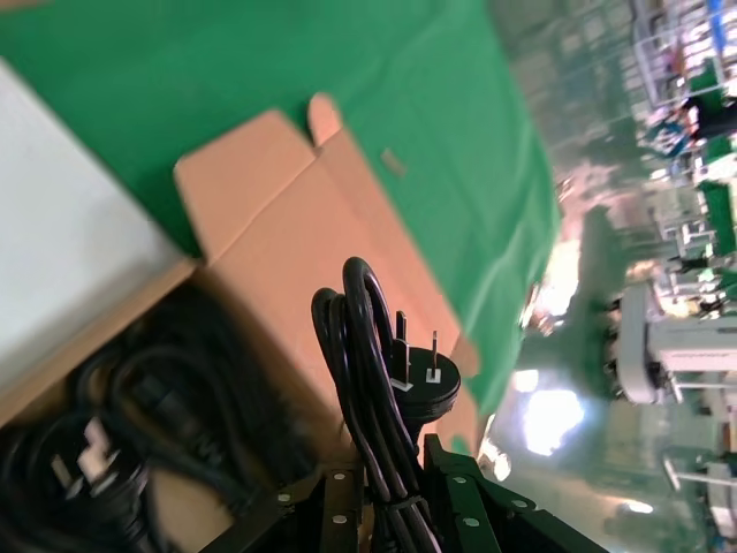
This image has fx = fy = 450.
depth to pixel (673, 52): 525.1 cm
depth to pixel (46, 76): 22.9 cm
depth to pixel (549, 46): 326.4 cm
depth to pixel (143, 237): 25.3 cm
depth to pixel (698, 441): 448.3 cm
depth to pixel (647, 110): 537.8 cm
